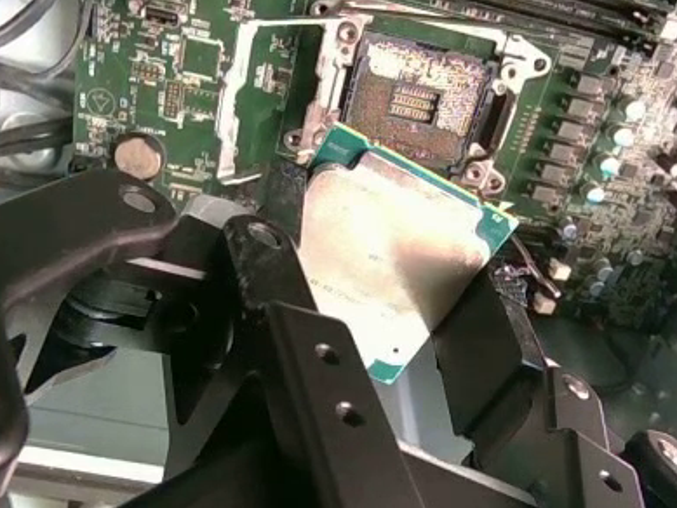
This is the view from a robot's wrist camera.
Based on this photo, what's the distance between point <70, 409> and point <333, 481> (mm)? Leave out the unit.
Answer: 172
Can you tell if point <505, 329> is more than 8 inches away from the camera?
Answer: Nope
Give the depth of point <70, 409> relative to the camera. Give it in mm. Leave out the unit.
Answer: 217
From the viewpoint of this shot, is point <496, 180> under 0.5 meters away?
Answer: Yep
